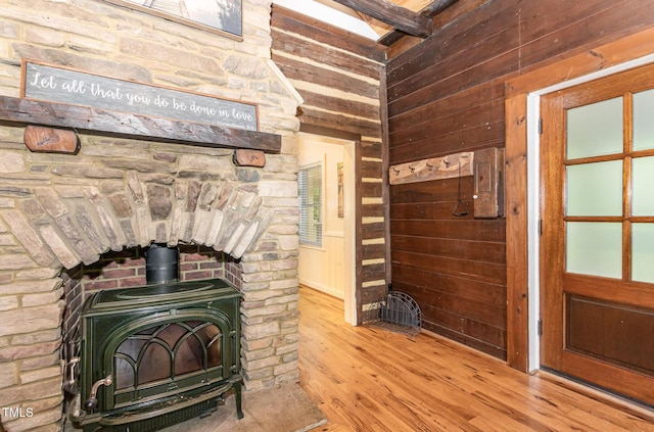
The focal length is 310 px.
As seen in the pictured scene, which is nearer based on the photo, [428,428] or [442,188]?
[428,428]

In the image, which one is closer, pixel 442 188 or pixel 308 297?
pixel 442 188

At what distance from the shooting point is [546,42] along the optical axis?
2.18 metres

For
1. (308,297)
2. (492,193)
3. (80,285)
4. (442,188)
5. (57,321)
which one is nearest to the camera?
(57,321)

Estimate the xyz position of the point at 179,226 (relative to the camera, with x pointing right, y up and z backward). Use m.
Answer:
(-0.89, -0.06, -1.85)

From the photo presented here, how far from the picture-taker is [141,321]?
1.61 m

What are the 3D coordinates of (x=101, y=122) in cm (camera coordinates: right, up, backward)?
(-114, 47, -155)

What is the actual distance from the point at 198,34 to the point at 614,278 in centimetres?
308

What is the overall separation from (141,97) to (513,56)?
8.60 feet

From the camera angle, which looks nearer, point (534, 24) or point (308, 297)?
point (534, 24)

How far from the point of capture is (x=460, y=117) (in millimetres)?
2744

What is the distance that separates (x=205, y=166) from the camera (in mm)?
1925

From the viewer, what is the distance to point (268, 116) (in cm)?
211

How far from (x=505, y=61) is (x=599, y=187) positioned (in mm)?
1163

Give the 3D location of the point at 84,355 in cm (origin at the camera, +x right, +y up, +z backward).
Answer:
(-119, -69, -151)

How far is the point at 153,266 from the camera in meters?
2.02

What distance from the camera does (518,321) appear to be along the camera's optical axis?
234 cm

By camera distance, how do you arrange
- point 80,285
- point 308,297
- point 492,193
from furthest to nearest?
point 308,297
point 492,193
point 80,285

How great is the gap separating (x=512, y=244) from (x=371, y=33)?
8.58 ft

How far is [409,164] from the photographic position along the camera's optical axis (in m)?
3.19

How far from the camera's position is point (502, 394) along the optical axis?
2.03 m

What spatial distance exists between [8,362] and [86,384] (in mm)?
357

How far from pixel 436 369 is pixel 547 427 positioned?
0.76m
